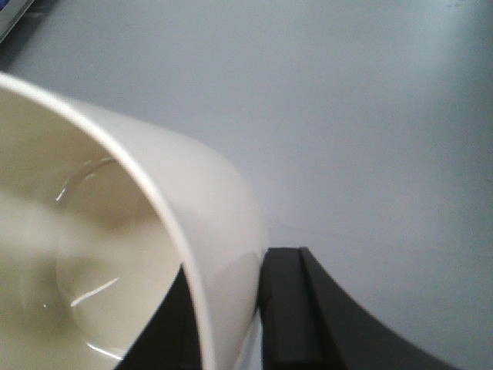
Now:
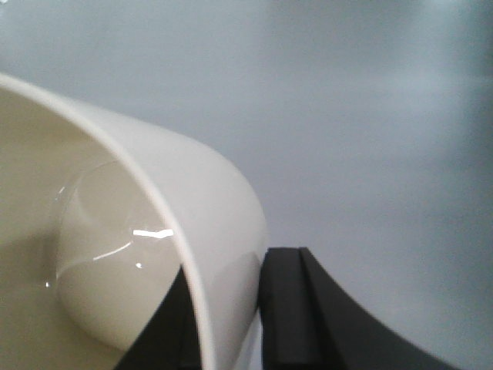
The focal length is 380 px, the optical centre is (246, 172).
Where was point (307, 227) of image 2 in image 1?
[314, 166]
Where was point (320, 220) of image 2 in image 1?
[325, 159]
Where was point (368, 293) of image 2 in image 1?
[370, 213]
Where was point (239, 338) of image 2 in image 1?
on the gripper
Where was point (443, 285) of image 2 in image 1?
[436, 203]
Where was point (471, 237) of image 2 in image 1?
[459, 164]
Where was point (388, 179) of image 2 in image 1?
[385, 123]
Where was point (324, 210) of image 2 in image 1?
[328, 151]
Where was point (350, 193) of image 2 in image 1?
[351, 136]
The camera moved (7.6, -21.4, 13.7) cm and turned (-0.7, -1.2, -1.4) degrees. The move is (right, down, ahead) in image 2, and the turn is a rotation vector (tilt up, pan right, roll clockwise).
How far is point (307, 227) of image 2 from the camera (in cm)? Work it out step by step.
Match in image 1: (314, 166)
Lens distortion: small
Without the rotation = (314, 166) rotated by (0.7, 1.2, 1.4) degrees = (322, 163)
Disparity in y = 163 − 227 = -64 px
Pixels from centre = 163 − 172 = -9 px
Depth = (focal length × move down − pixels from centre × move ahead) / disparity = (380 × (-21.4) − (-9) × 13.7) / (-64) = (-8132 − (-123.3)) / (-64) = -8008.7 / (-64) = 125.1 cm
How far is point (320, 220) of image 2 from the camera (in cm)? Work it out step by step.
Match in image 1: (325, 159)
Lens distortion: small
Without the rotation = (325, 159) rotated by (0.7, 1.2, 1.4) degrees = (334, 156)
Disparity in y = 156 − 220 = -64 px
Pixels from centre = 156 − 172 = -16 px
Depth = (focal length × move down − pixels from centre × move ahead) / disparity = (380 × (-21.4) − (-16) × 13.7) / (-64) = (-8132 − (-219.2)) / (-64) = -7912.8 / (-64) = 123.6 cm
